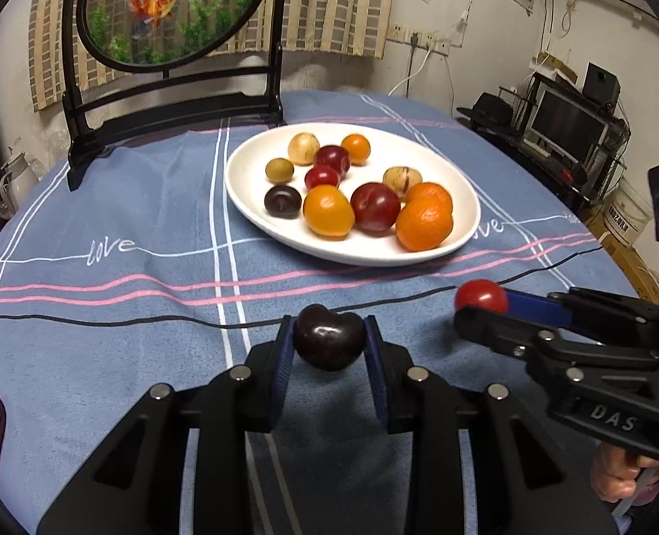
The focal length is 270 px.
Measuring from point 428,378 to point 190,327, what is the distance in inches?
5.47

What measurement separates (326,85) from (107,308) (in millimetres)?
1101

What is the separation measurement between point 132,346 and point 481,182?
0.43 meters

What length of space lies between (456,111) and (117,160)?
1435mm

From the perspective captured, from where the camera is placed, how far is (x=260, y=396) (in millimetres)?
73

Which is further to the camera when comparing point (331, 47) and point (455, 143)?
point (331, 47)

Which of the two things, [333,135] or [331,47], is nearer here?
[333,135]

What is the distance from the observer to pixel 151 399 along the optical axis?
6.1cm

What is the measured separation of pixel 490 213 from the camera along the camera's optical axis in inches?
10.87

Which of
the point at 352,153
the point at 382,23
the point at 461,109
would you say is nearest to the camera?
the point at 352,153

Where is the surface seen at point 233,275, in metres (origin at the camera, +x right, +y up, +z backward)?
(-0.070, -0.006, -0.190)

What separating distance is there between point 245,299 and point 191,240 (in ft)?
0.27

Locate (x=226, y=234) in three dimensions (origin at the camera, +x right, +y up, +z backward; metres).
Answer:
(-0.085, 0.027, -0.211)

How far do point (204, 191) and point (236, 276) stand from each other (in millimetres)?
122

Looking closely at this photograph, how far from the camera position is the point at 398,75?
941 millimetres

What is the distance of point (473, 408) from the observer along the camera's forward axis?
6.6 centimetres

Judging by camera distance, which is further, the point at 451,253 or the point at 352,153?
the point at 352,153

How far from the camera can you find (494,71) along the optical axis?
94.9 centimetres

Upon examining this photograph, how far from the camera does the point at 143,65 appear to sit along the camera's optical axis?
0.24 metres

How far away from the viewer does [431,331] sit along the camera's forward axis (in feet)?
0.58

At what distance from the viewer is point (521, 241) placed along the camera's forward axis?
0.25 metres

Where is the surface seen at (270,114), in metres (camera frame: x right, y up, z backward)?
(-0.094, 0.241, -0.374)

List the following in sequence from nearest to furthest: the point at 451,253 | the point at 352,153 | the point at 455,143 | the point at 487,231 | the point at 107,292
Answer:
1. the point at 107,292
2. the point at 451,253
3. the point at 487,231
4. the point at 352,153
5. the point at 455,143
